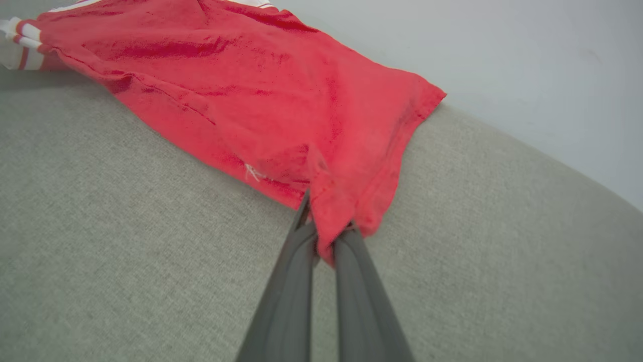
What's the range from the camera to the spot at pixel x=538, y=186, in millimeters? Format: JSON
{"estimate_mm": 252}
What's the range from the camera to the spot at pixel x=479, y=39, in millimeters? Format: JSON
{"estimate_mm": 369}
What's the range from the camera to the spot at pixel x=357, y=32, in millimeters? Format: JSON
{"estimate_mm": 454}
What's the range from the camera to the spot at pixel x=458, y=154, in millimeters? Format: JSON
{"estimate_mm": 253}
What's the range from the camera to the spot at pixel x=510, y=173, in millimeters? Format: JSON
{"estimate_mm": 253}
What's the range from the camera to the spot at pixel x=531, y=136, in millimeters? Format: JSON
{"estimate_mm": 420}
